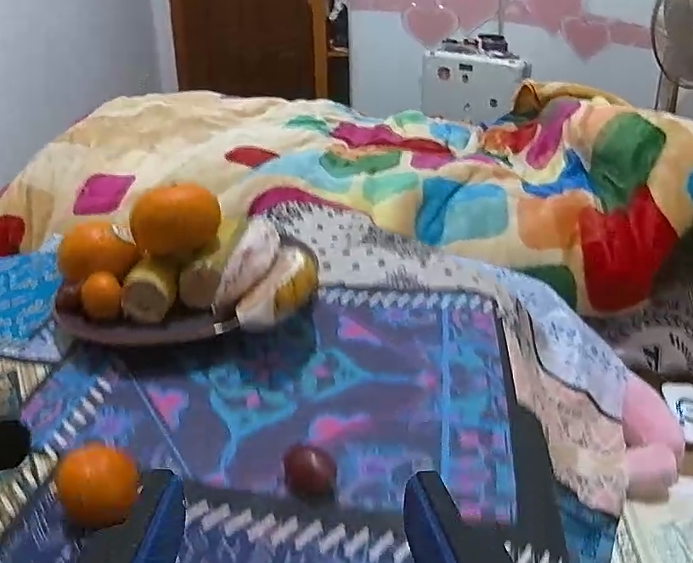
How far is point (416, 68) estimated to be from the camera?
203.2 centimetres

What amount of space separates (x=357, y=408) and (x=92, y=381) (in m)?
0.159

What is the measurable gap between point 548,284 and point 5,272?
581 mm

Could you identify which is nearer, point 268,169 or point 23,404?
point 23,404

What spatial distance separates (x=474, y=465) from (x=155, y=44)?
3.015 m

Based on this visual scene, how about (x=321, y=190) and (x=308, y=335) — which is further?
(x=321, y=190)

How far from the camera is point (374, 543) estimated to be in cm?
19.2

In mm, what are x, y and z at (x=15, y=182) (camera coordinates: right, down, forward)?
(-564, -193, 775)

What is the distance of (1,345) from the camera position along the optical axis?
0.322 meters

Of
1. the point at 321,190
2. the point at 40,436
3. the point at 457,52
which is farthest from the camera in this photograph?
the point at 457,52

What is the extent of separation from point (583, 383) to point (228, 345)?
0.371 m

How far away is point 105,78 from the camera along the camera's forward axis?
2.177m

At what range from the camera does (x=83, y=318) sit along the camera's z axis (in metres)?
0.328

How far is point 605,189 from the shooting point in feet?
2.290

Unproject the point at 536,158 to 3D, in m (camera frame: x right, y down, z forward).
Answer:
(0.346, -0.230, 0.899)

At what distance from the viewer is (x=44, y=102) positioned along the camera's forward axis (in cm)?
174.3

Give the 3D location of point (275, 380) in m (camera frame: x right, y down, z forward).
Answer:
(-0.039, 0.055, 0.288)

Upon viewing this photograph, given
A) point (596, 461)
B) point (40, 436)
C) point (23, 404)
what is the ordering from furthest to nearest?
1. point (596, 461)
2. point (23, 404)
3. point (40, 436)

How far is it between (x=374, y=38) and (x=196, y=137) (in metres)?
1.385

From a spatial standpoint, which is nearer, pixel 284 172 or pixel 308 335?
pixel 308 335

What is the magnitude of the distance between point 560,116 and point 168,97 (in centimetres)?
78.1

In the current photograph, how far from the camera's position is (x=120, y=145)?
804 millimetres

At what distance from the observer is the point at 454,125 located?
117.9 cm
